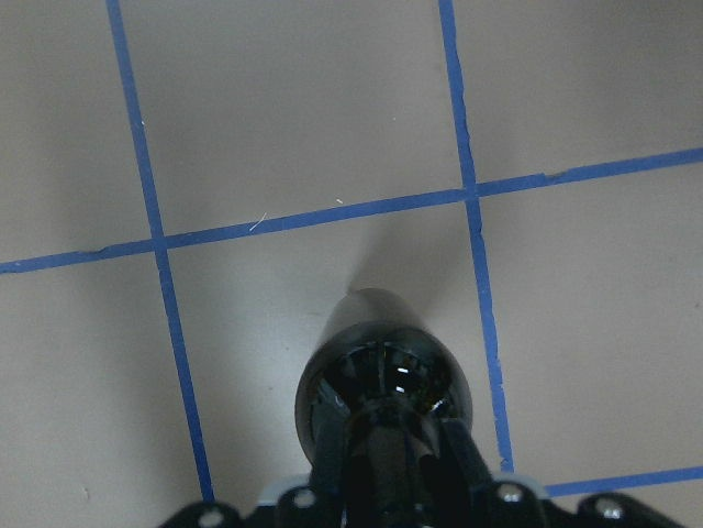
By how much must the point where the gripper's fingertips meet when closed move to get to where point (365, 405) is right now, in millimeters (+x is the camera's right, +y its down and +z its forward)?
(-8, -9, 20)

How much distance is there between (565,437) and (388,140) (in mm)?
264

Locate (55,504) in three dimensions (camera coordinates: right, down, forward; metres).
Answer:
(-0.256, 0.206, 0.426)

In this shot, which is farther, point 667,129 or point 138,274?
point 138,274

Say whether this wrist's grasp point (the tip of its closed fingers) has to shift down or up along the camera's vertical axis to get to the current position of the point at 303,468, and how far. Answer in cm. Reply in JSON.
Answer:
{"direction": "down", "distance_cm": 10.6}

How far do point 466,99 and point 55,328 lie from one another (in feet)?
1.207

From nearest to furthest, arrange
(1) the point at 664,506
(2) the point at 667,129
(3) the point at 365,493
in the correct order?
(3) the point at 365,493
(2) the point at 667,129
(1) the point at 664,506

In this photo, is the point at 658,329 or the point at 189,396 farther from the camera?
the point at 189,396

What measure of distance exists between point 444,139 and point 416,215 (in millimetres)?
59

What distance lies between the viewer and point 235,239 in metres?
0.391

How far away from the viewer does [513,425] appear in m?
0.392

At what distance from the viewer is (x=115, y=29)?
0.380 m

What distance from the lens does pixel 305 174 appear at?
382mm

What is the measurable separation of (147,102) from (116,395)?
0.233 meters

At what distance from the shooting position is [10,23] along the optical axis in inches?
15.16

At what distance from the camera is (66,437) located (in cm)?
41.9

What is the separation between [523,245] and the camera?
0.377m

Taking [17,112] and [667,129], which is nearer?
[667,129]

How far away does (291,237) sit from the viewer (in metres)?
0.388

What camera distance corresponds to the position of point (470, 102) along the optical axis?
369 millimetres

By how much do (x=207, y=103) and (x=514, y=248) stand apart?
25.4 centimetres

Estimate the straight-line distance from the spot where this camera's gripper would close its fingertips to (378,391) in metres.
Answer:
0.032

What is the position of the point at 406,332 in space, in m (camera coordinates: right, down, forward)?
(0.020, 0.030, 0.210)

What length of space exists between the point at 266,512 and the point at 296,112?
0.313m

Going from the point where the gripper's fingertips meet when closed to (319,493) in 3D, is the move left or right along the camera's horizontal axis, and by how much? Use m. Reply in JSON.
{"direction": "left", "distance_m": 0.020}

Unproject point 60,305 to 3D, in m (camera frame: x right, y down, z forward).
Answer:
(-0.238, 0.036, 0.407)

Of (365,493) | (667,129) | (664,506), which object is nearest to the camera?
(365,493)
